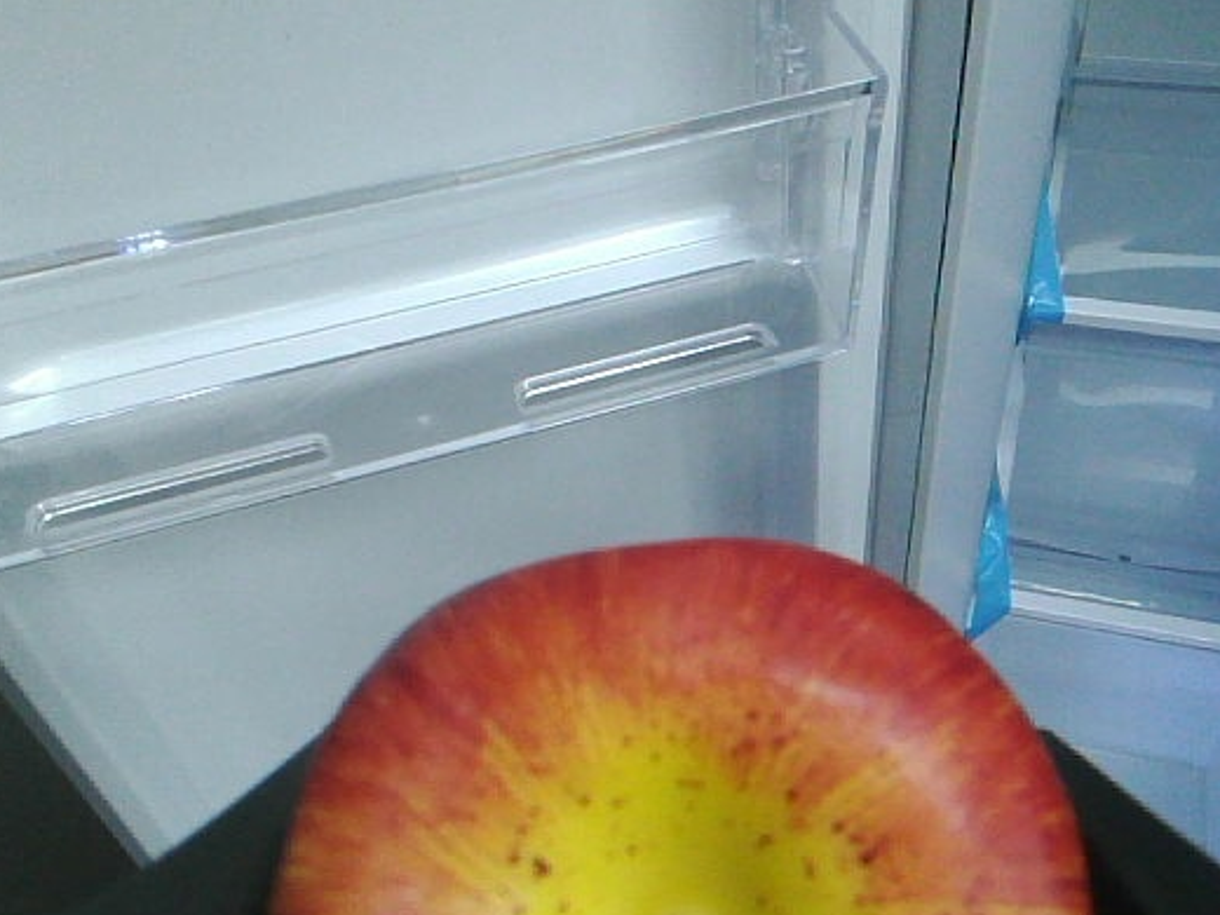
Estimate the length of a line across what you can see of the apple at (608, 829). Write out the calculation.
Physical size ≈ 6.1 cm
Edges: (292, 829), (1078, 829)
Size in the image = 1078 - 292 = 786 px
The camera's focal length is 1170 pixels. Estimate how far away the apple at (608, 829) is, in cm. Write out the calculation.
Distance = focal length * physical size / size in the image = 1170 * 6.1 / 786 = 9.1 cm
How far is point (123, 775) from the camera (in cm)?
41.6
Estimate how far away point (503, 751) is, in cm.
8.9
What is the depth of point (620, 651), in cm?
9.3
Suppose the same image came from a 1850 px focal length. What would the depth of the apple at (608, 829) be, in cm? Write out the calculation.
Distance = focal length * physical size / size in the image = 1850 * 6.1 / 786 = 14.4 cm
